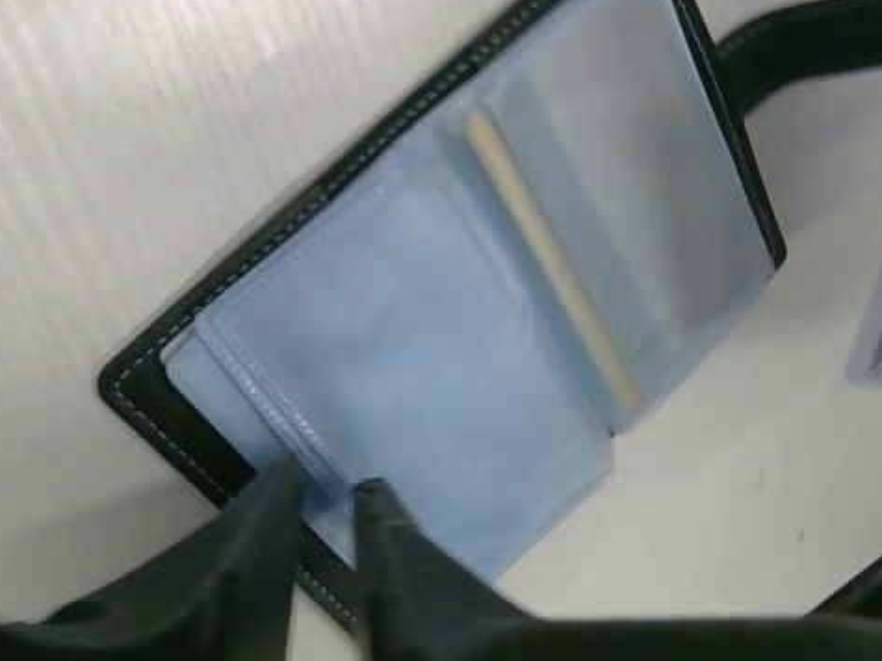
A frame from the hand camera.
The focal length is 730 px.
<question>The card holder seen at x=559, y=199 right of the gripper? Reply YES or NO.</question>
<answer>YES</answer>
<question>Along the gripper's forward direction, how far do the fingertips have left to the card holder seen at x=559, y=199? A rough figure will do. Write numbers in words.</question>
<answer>six centimetres</answer>
